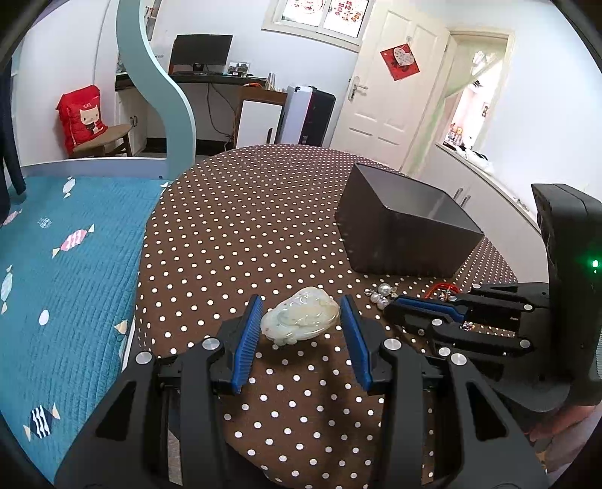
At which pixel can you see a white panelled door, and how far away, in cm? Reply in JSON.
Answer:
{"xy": [387, 82], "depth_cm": 167.3}

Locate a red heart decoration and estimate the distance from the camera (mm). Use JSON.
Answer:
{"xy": [399, 61], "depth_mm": 1514}

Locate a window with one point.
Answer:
(320, 13)

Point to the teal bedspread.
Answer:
(67, 256)

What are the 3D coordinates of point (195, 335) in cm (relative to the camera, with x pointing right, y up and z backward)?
(-6.5, -5.8, -12.4)

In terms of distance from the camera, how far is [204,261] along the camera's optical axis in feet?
0.560

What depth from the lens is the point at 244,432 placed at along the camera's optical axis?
88 millimetres

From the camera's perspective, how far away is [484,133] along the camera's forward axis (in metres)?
1.167

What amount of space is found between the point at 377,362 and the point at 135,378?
84 mm

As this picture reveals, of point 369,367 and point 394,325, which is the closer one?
point 369,367

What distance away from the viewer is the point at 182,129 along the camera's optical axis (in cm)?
59.8

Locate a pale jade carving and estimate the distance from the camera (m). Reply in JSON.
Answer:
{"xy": [301, 318], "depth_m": 0.113}

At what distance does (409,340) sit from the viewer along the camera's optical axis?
0.517ft

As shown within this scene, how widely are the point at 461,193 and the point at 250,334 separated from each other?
50.58 inches

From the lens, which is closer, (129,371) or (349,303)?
(129,371)

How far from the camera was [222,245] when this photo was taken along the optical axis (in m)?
0.190

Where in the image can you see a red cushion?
(79,114)

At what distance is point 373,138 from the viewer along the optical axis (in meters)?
2.061

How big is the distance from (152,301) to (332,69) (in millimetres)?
2261

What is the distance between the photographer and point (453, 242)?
19.4cm

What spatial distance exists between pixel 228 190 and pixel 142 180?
0.663m

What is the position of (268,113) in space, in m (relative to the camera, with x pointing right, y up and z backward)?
(-0.221, 0.867, -1.370)
